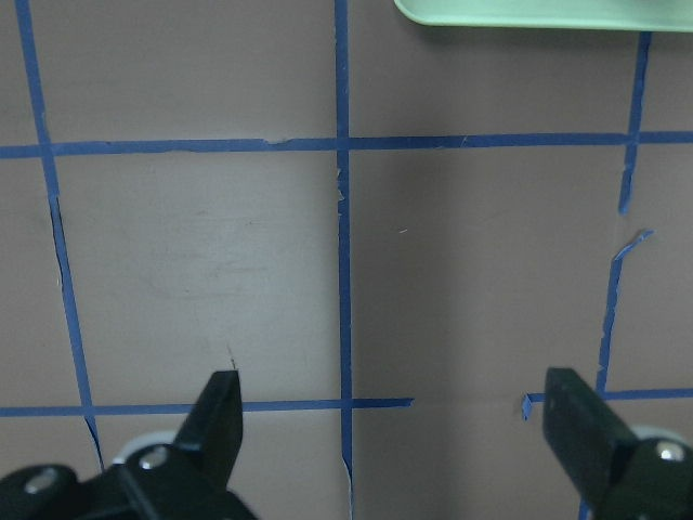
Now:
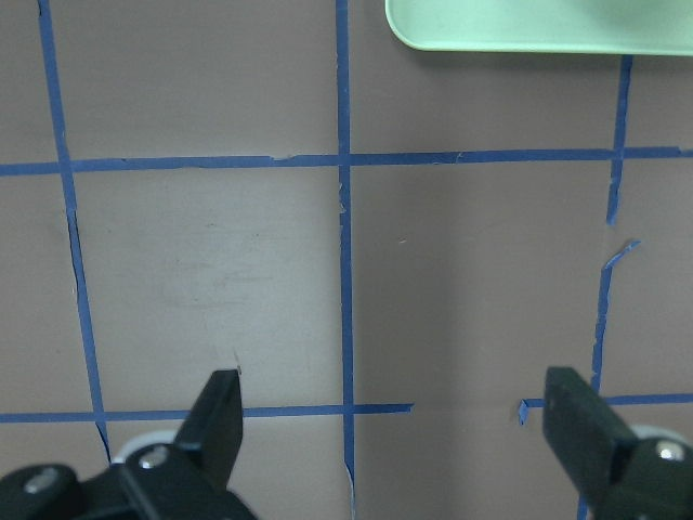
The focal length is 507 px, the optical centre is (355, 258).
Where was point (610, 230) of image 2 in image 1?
[621, 219]
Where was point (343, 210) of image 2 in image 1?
[342, 198]
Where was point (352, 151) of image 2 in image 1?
[351, 134]
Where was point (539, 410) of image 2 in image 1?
[542, 407]
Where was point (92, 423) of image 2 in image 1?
[81, 417]
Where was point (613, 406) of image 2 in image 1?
[617, 404]
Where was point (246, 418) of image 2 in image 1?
[244, 416]
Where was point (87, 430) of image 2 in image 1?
[75, 425]
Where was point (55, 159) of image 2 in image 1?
[35, 142]
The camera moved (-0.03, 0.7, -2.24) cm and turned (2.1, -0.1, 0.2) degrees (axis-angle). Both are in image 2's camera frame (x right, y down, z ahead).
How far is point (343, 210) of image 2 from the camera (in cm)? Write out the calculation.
In image 1: (342, 198)
Lens distortion: small
Corrected for the turn = (342, 198) rotated by (-2.1, 0.1, -0.2) degrees = (343, 217)
Disparity in y = 217 - 210 = 7 px, too small to triangulate
Depth by eye ~ 44.6 cm
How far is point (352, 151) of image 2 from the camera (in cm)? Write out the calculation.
In image 1: (351, 134)
Lens distortion: small
Corrected for the turn = (351, 134) rotated by (-2.1, 0.1, -0.2) degrees = (352, 154)
Disparity in y = 154 - 151 = 3 px, too small to triangulate
Depth by eye ~ 43.4 cm
